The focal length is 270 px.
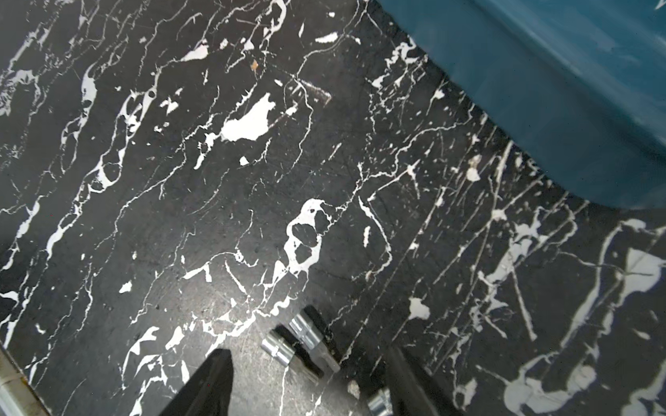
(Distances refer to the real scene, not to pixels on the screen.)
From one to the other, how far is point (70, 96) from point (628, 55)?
37.6 cm

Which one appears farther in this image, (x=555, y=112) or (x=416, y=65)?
(x=416, y=65)

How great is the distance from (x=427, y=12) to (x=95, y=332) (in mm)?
262

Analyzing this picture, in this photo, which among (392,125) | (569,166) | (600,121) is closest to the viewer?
(600,121)

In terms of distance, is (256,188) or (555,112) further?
(256,188)

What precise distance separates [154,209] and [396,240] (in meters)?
0.160

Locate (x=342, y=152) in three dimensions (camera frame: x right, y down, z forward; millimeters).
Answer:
(5, -32, 165)

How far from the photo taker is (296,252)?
6.15 inches

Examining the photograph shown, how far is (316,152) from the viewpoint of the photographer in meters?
0.167

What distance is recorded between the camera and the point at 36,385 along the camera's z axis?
160 millimetres

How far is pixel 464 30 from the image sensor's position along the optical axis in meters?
0.122

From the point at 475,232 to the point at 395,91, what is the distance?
3.52 inches

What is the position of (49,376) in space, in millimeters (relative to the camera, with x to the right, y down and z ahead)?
(-188, 104, 160)

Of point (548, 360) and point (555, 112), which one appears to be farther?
point (548, 360)

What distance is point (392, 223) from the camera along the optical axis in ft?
0.503

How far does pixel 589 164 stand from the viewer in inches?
4.55

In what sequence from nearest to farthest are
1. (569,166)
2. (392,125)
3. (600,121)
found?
(600,121) < (569,166) < (392,125)

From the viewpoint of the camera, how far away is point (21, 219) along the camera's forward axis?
0.187m

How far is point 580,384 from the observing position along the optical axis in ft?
0.424

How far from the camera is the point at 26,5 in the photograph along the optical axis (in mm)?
236

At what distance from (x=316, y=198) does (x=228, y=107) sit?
0.294ft

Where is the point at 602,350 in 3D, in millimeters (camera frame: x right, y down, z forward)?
(120, 60, 131)

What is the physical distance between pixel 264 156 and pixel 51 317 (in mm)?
181
